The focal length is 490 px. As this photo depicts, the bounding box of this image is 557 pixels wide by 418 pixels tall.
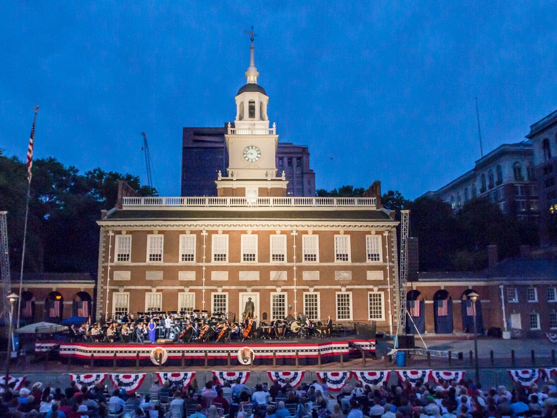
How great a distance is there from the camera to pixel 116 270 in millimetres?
35280

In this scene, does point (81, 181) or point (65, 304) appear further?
point (81, 181)

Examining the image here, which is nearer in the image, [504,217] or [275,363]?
[275,363]

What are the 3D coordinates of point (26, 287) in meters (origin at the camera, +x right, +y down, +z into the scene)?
(-19.59, 6.07, 37.05)

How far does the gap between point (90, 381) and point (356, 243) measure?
934 inches

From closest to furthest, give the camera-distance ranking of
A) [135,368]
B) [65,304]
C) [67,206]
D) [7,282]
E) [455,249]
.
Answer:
[135,368], [7,282], [65,304], [67,206], [455,249]

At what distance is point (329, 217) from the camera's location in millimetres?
37962

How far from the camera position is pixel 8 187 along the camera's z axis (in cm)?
3111

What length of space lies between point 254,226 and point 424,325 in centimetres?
1602

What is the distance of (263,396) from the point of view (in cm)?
1363

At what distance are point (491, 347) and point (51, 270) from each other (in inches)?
1712

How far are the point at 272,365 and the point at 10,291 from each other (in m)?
18.5

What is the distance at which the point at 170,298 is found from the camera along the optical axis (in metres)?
35.1

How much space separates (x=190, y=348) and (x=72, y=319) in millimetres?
9634

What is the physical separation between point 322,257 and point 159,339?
1454 centimetres

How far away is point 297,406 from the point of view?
43.1 ft

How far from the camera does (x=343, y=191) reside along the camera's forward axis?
74870 millimetres

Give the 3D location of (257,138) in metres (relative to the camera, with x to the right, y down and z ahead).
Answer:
(-1.91, -6.43, 44.91)

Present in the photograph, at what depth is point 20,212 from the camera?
111ft

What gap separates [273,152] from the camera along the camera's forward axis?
4523cm

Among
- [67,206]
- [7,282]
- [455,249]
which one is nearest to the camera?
[7,282]

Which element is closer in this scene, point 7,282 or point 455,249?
point 7,282

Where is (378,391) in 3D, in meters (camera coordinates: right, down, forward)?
(2.85, 5.22, 14.38)
